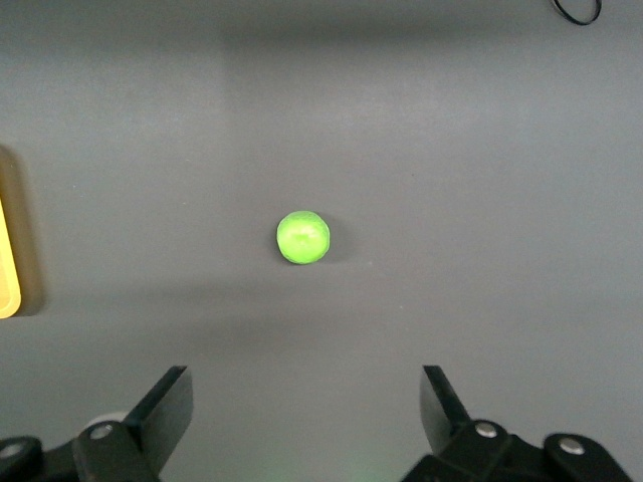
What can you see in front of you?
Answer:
A bright green ball sits on a grey surface ahead of my black gripper, with part of a yellow object at the left edge and a thin black loop at the top right.
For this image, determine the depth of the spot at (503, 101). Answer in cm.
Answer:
55.6 centimetres or so.
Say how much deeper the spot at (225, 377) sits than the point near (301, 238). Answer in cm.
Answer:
Roughly 10.9 centimetres farther from the camera.
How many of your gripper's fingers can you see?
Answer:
Two
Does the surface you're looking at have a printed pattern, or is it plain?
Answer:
Plain, with no printed pattern
